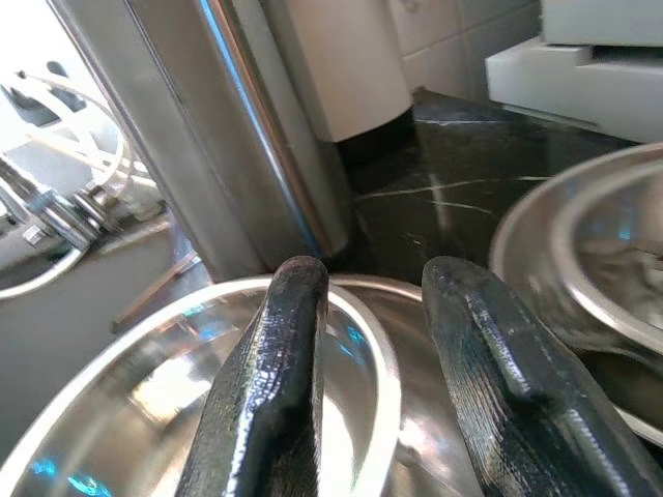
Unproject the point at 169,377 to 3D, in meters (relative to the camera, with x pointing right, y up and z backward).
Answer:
(-0.078, -0.065, -0.193)

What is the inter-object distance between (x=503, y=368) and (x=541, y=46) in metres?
0.447

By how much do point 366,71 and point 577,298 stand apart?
30.1cm

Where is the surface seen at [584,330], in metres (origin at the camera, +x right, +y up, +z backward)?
(0.088, -0.032, -0.142)

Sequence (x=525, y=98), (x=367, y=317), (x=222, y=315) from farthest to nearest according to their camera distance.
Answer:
1. (x=525, y=98)
2. (x=222, y=315)
3. (x=367, y=317)

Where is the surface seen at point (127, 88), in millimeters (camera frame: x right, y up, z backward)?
(-114, 85, -226)

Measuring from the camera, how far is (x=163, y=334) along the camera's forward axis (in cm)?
18.9

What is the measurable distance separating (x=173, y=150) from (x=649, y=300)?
0.829 ft

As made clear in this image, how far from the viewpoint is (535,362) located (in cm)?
5.9

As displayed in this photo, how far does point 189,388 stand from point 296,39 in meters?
0.224

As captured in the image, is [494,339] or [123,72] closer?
[494,339]

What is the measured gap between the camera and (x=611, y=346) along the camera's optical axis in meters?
0.134

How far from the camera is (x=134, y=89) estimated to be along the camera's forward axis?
226 mm

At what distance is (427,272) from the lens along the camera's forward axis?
0.311ft

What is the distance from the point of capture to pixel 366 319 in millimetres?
151

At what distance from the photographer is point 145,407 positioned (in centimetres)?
18.8

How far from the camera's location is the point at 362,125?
15.49 inches

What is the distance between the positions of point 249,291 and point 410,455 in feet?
0.319

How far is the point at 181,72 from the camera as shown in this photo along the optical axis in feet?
0.720

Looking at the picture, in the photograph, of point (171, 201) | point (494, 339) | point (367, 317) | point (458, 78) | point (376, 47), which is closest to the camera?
point (494, 339)

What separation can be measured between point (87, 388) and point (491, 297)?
0.177 metres

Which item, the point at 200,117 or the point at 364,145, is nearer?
the point at 200,117

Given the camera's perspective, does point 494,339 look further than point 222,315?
No
